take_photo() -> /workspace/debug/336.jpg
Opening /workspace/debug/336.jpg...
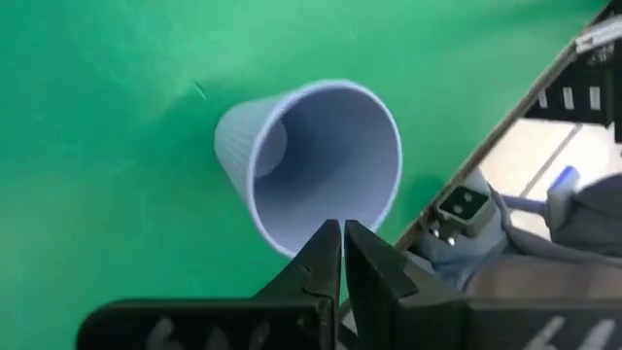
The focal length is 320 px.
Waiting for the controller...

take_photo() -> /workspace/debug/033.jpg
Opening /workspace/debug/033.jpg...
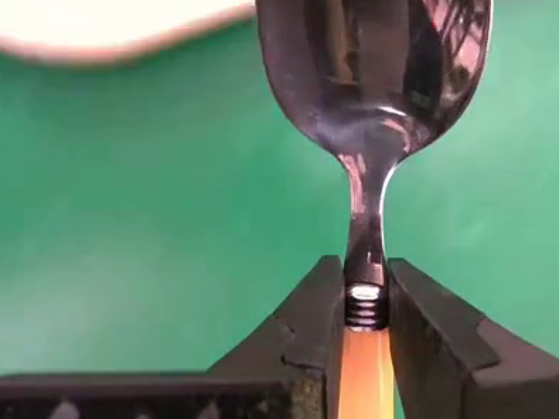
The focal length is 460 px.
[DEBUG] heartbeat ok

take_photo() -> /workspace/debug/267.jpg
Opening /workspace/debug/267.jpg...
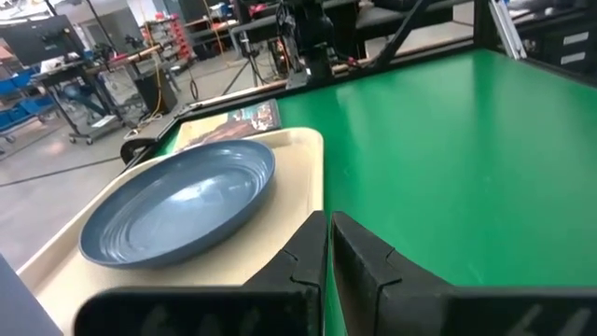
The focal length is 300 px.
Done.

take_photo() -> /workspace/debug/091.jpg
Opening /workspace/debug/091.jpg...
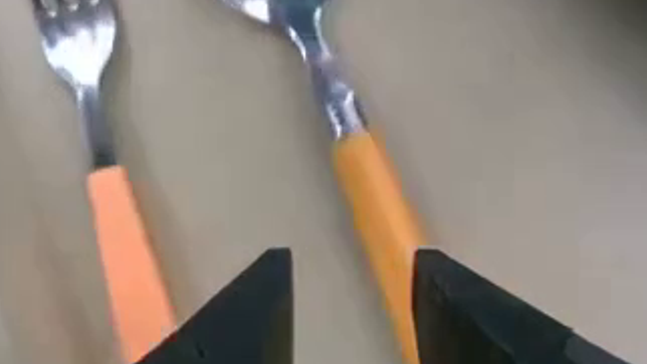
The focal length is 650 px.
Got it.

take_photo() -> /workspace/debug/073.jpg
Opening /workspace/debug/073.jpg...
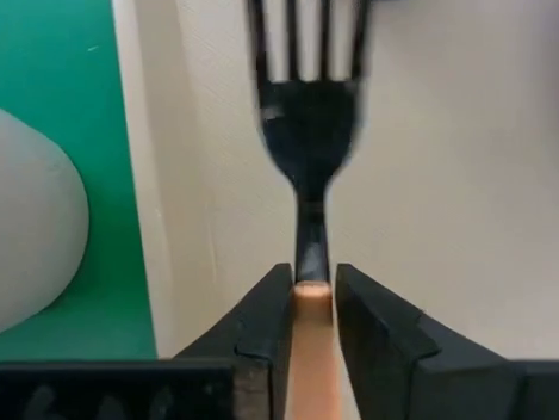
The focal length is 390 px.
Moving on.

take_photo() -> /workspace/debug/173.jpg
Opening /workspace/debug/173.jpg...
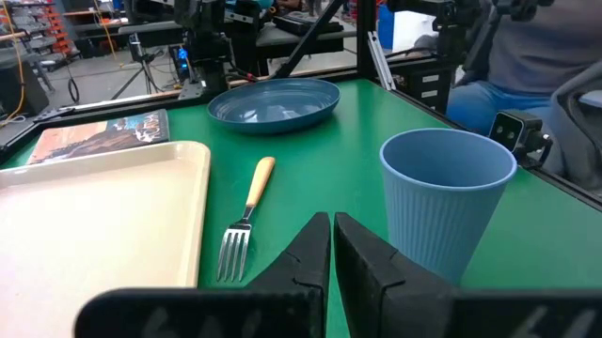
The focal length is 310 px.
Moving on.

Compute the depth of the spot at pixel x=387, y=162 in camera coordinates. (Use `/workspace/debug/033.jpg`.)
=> Somewhere near 9.9 centimeters.
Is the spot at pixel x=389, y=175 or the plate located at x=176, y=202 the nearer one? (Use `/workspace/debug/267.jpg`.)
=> The closer one is the spot at pixel x=389, y=175.
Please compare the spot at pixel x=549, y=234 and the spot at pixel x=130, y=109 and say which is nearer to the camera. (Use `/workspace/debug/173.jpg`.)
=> The spot at pixel x=549, y=234 is nearer the lens.
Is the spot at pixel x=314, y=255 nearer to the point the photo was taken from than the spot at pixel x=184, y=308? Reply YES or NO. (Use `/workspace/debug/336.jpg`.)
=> NO
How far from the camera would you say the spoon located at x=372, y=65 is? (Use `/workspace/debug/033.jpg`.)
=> It's 9.5 centimeters away.
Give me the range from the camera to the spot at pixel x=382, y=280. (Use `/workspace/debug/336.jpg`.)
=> About 6.5 centimeters from the camera.
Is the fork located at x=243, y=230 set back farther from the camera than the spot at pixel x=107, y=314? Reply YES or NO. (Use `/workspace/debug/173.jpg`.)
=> YES
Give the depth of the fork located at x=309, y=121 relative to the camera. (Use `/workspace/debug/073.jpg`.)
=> Looks like 9.7 centimeters.
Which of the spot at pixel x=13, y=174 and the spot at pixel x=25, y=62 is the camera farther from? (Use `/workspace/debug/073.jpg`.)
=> I'd go with the spot at pixel x=25, y=62.
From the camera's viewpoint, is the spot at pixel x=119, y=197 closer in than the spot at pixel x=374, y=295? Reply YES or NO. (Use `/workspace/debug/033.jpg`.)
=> NO
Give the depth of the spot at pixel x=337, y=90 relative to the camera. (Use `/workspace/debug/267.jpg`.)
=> It's roughly 80.8 centimeters from the lens.
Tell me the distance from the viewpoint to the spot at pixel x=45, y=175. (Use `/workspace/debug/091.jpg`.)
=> About 18.7 centimeters from the camera.
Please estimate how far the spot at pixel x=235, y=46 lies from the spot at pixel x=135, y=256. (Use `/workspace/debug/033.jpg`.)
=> My estimate is 12.8 centimeters.
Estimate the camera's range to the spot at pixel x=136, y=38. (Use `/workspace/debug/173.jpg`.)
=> 112.0 centimeters from the camera.
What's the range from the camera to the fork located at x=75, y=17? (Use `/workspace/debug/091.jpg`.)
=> Approximately 18.9 centimeters.
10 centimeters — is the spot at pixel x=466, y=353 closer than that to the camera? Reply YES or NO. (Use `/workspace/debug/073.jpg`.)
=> YES
